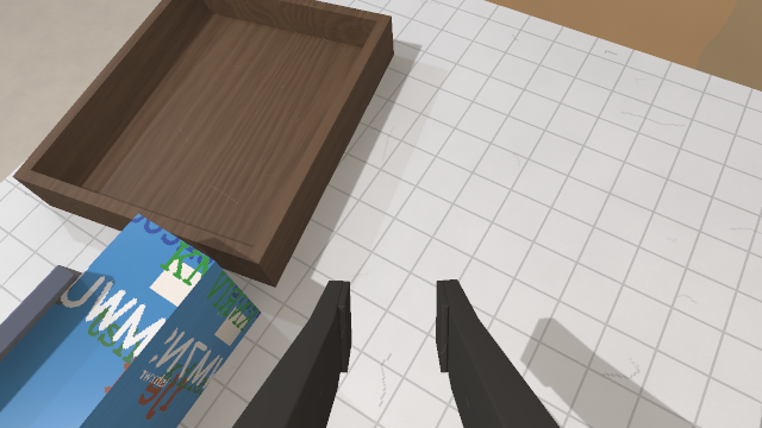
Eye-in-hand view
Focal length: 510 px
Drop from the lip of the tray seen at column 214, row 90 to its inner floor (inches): 0.8 in
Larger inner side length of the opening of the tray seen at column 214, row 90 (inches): 5.0 in
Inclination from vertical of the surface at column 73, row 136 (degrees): 0 deg
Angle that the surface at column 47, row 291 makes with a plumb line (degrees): 53 deg
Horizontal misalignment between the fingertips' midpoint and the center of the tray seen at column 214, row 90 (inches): 5.6 in
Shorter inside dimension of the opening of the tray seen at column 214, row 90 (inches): 4.3 in
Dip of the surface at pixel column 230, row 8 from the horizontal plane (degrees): 90 deg
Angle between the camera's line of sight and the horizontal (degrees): 61 deg
